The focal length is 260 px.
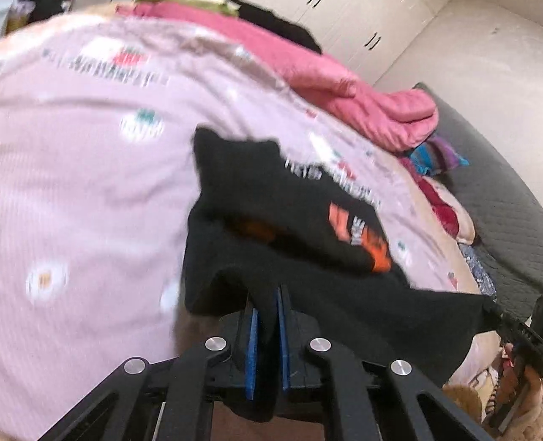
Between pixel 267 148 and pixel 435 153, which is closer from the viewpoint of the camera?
pixel 267 148

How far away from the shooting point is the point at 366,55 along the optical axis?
2.37 meters

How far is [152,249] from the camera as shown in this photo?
0.676 feet

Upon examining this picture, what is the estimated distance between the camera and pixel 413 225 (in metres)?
0.69

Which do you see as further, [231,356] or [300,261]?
[300,261]

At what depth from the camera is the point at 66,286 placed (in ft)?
0.46

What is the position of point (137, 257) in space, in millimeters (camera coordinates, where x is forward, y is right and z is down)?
(191, -109, 30)

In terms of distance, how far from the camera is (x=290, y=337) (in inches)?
3.21

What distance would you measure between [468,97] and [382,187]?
193.2cm

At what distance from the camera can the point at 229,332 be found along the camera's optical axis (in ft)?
0.28

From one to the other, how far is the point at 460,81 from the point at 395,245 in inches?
90.82

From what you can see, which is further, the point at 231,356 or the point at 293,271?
the point at 293,271

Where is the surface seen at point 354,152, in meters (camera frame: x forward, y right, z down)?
(0.802, 0.270, -0.224)

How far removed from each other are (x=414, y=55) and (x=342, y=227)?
2974 millimetres

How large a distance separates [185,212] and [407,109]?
164.9cm

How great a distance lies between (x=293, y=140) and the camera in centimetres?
57.5

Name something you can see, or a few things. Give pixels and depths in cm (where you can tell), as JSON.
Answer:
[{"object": "pink bedspread", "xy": [55, 199], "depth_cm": 17.5}, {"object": "grey mat", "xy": [519, 224]}]

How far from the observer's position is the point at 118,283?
16.9 cm
